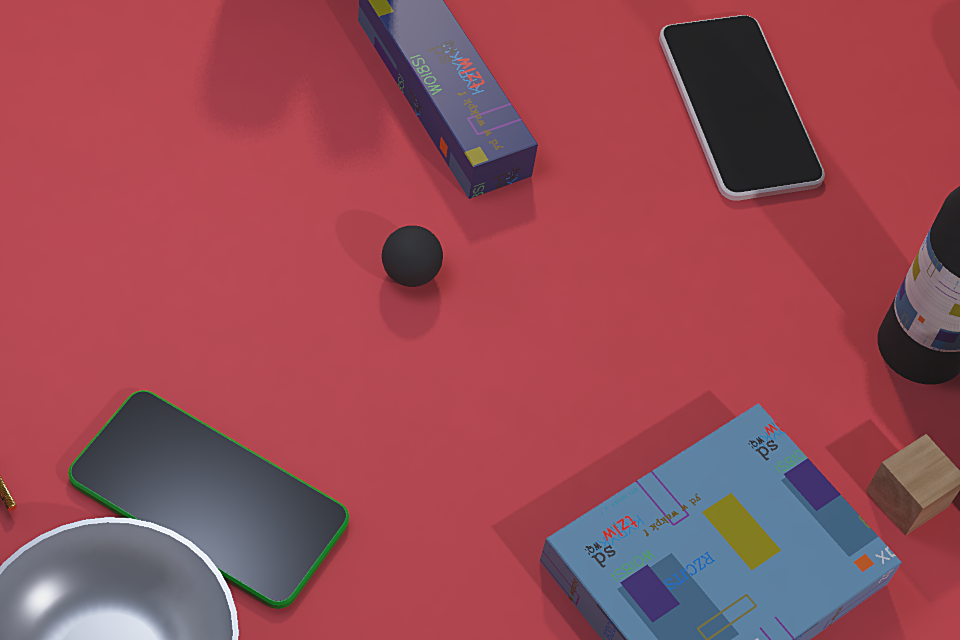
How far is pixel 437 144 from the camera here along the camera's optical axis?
123.0 centimetres

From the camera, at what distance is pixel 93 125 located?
1.218 meters

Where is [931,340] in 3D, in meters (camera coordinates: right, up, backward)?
(0.284, -0.013, -1.125)

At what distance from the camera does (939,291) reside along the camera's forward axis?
42.90 inches

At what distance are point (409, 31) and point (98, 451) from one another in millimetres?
372

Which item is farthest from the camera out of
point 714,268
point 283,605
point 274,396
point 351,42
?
point 351,42

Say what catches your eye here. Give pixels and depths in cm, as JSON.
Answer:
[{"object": "cube", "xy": [915, 484], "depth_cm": 108.0}, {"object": "ball", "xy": [412, 256], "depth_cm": 113.9}]

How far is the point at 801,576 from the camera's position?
3.428 feet

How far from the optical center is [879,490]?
110.4 cm

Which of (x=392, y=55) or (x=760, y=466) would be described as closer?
(x=760, y=466)

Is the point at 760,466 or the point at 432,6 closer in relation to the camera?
the point at 760,466

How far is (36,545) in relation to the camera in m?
1.006

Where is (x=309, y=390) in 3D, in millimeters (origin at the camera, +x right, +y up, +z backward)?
(-107, -44, -1120)

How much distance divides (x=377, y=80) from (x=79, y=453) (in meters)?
0.352

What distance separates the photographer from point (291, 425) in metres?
1.105

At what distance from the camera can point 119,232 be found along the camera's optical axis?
1.172 meters

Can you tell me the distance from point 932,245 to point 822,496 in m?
0.165

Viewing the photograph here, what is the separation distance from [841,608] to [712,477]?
0.351 feet
